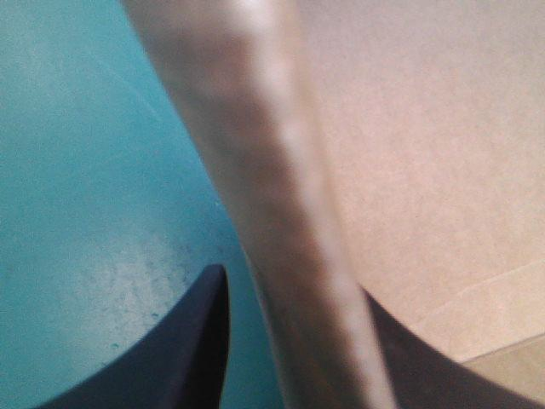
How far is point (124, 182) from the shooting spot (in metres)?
0.254

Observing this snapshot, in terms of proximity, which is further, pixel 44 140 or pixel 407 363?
pixel 44 140

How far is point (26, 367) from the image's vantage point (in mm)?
260

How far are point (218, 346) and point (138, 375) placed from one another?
0.114 feet

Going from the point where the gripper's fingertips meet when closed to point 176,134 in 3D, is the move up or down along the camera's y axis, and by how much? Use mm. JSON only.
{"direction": "up", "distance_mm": 61}

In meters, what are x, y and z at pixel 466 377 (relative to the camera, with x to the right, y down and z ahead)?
(0.030, 0.030, 0.065)

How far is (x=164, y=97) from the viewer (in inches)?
9.82

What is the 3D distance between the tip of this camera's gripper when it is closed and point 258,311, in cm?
14.0

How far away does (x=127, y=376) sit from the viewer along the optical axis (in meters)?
0.067

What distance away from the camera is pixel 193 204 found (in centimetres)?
25.1

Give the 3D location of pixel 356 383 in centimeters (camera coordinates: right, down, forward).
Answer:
(1.7, 3.8, 8.1)

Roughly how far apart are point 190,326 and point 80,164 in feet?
0.659

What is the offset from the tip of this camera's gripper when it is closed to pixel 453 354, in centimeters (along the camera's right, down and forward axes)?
(8.4, 4.8, 7.7)

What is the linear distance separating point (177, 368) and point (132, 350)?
0.039ft

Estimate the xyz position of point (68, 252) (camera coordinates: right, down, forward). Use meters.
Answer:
(-0.121, 0.042, 0.257)

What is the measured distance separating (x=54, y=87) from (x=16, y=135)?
37 millimetres

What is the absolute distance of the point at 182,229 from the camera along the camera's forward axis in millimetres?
252

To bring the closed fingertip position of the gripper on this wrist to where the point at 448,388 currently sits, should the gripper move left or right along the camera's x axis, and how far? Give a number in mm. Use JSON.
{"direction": "right", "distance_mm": 24}

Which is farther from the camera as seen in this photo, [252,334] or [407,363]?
[252,334]

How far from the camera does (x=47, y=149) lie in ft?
0.839

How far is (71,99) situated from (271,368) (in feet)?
0.657

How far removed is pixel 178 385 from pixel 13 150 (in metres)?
0.244

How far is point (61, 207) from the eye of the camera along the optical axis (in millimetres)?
256

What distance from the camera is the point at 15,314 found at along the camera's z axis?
26.0 cm
